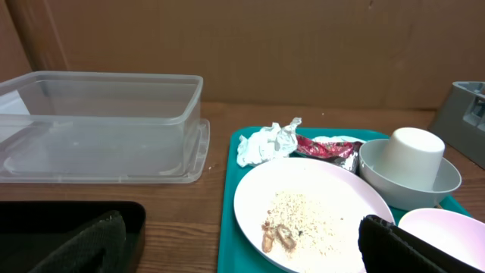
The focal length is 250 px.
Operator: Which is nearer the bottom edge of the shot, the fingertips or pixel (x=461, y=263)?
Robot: pixel (x=461, y=263)
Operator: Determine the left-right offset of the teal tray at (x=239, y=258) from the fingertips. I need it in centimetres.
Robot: left: 0.4
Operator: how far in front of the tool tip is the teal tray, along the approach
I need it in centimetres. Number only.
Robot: 10.5
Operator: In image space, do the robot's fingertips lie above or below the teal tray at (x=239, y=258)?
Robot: above
